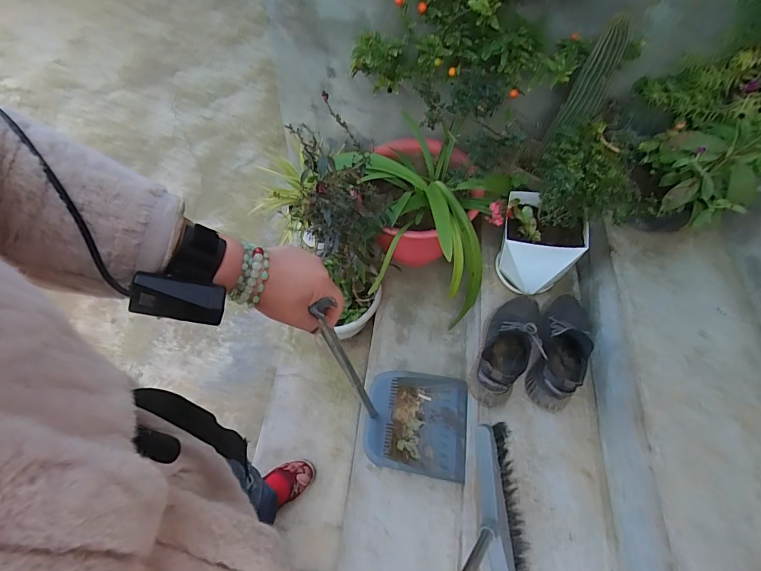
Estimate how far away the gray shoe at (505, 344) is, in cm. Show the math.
Edges: (529, 296), (490, 407)
Real size across the view ~ 25.6 cm
Apparent size = sqrt((529 - 490)**2 + (407 - 296)**2) = 118 px
Focal length ~ 400 px
Distance from the camera = focal length * real size / apparent size = 400 * 25.6 / 118 = 86.8 cm
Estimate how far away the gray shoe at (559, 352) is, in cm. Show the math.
Edges: (574, 296), (547, 409)
Real size across the view ~ 24.9 cm
Apparent size = sqrt((574 - 547)**2 + (409 - 296)**2) = 116 px
Distance from the camera = focal length * real size / apparent size = 400 * 24.9 / 116 = 85.9 cm
